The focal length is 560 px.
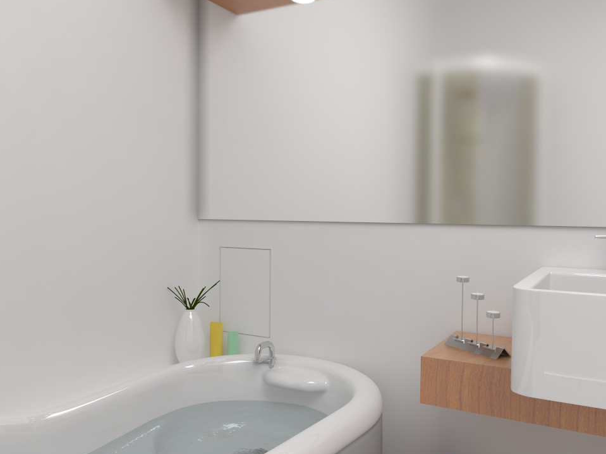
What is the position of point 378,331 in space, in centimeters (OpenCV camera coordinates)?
(25, 35, 188)

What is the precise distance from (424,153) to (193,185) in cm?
93

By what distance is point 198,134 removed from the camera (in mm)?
2229

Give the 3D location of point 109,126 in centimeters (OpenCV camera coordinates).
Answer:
(-64, -33, 185)

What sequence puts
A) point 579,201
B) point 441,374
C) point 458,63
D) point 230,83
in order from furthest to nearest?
point 230,83 > point 458,63 > point 579,201 > point 441,374

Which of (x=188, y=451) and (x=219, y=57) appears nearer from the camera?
(x=188, y=451)

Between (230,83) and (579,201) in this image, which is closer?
(579,201)

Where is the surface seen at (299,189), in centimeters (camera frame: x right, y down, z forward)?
(-1, -13, 201)

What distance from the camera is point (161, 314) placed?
2.07m

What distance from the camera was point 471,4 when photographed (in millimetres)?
1698

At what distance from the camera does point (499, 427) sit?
1.69m

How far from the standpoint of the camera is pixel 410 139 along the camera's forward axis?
1.80 meters

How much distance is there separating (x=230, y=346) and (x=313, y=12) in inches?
49.5

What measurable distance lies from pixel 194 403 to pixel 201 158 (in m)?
0.93

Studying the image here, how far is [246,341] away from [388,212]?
763 millimetres

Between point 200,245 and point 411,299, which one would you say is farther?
point 200,245

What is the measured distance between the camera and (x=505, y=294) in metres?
1.67

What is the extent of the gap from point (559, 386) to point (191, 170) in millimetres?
1545

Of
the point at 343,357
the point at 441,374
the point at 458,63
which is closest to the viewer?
the point at 441,374

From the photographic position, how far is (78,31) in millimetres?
1734

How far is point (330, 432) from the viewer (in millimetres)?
1324

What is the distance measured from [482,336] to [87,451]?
1152 mm

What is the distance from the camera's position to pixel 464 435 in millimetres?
1743
